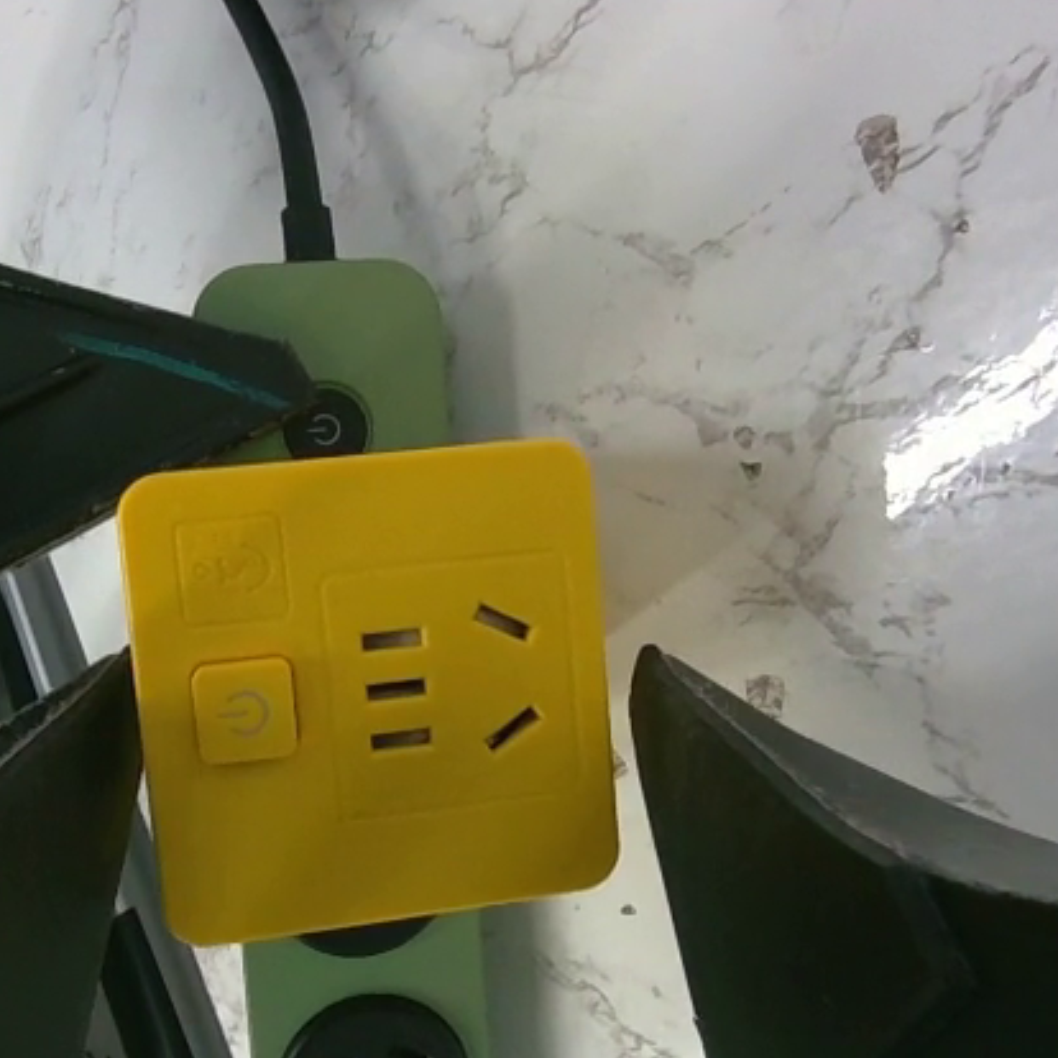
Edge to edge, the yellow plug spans 57 mm.
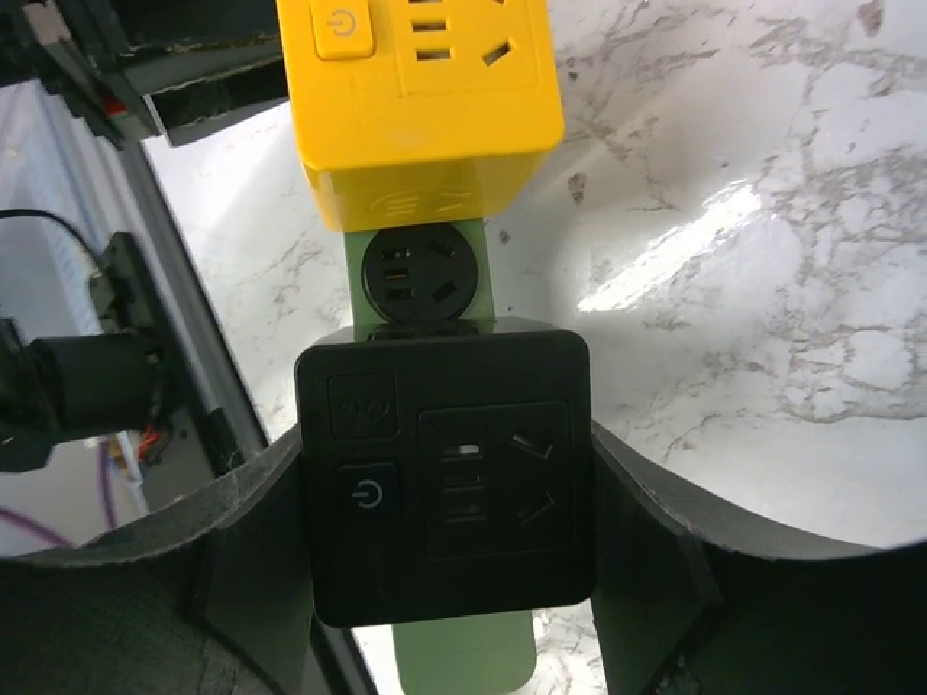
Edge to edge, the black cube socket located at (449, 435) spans 57 mm.
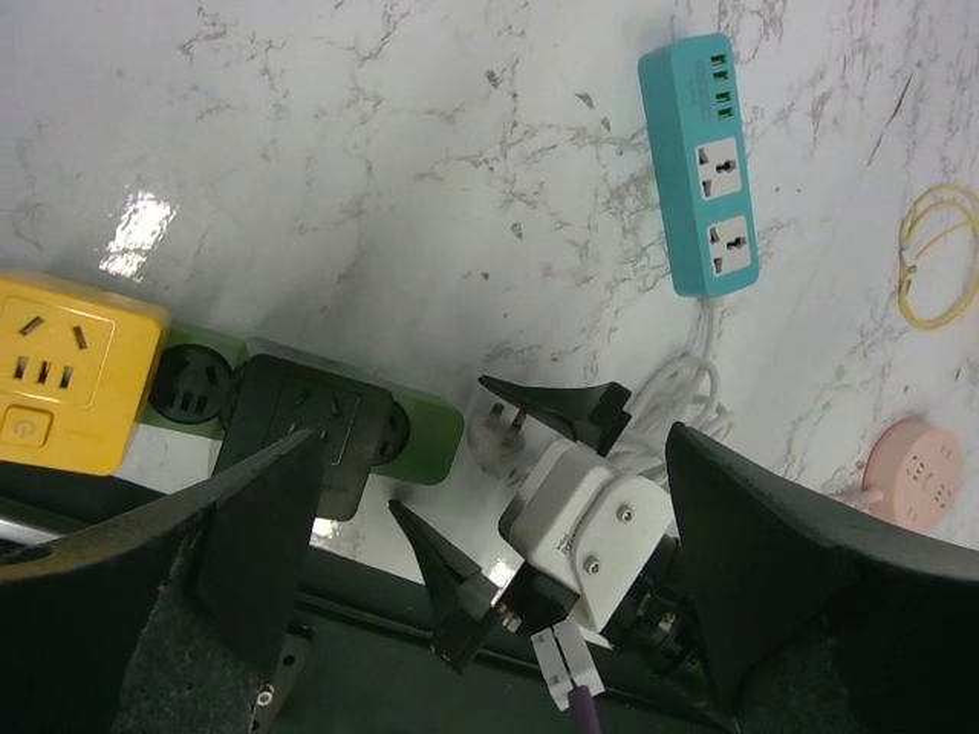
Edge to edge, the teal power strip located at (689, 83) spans 57 mm.
